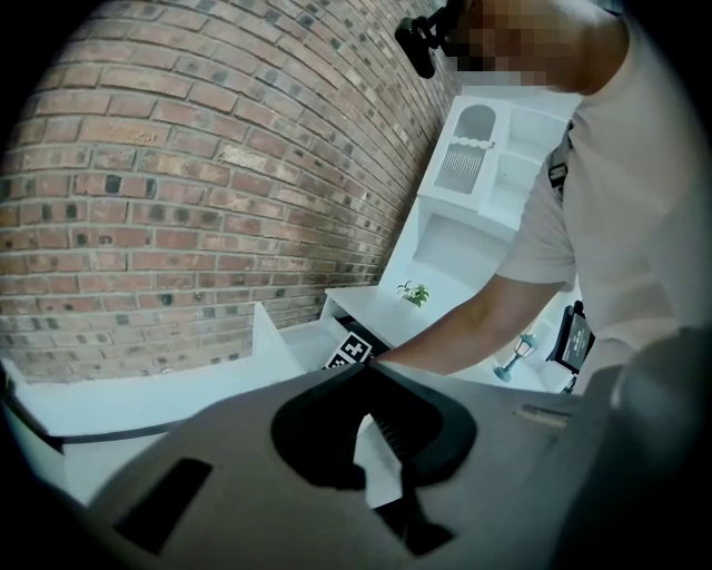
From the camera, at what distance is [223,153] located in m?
0.28

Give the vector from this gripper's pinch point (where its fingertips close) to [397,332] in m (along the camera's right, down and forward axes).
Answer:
(0.119, 0.107, 0.425)

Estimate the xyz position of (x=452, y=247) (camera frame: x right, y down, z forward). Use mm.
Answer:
(545, -211, 902)

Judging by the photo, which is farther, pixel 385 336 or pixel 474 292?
pixel 474 292

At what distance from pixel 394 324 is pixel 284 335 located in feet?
1.25

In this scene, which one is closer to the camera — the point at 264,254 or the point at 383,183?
the point at 264,254

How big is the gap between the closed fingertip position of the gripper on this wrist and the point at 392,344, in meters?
0.38

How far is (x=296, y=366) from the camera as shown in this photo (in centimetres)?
30.5

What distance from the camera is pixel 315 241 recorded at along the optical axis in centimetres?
63.3

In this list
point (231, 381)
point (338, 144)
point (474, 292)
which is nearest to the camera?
point (338, 144)

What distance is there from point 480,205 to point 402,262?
49.6 cm

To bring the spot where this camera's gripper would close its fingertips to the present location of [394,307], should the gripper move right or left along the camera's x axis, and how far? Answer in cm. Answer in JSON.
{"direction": "right", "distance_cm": 14.3}

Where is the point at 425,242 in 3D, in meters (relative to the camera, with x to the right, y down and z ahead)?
(0.415, -0.261, 0.998)

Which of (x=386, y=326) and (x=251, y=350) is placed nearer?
(x=386, y=326)

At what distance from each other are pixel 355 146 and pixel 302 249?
443mm

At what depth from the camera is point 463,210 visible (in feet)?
2.15

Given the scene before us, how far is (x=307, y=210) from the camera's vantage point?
54.3cm

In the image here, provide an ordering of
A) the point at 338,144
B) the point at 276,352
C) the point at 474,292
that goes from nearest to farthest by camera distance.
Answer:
the point at 276,352
the point at 338,144
the point at 474,292

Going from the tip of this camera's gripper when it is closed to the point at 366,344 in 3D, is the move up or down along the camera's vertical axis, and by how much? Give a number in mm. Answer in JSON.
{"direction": "down", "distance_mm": 91}

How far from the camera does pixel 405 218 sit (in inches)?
40.19

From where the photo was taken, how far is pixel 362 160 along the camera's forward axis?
58.1 centimetres

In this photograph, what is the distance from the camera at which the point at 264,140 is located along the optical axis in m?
0.33

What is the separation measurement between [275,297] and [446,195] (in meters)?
0.85

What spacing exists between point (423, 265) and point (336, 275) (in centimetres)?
55.4

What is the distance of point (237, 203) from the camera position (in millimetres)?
373

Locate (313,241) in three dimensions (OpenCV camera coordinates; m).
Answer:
(-0.178, -0.165, 0.626)

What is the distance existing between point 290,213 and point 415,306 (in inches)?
22.24
